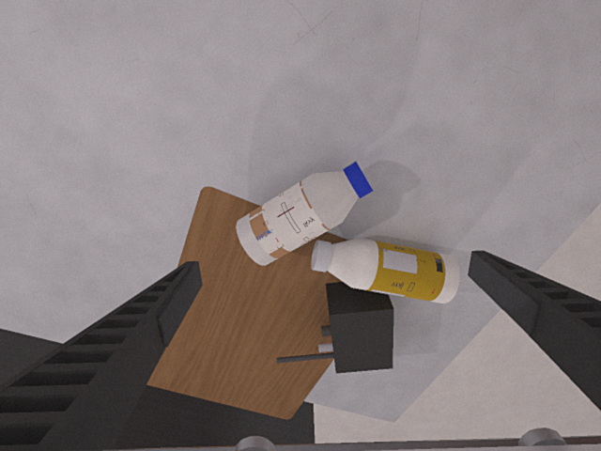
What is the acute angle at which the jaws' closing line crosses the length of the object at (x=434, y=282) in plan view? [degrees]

15

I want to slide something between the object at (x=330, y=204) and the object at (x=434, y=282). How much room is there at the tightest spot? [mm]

9

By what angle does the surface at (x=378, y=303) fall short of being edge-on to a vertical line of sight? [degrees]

0

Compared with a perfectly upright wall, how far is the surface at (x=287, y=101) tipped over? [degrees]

90

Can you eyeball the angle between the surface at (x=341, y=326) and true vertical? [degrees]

90

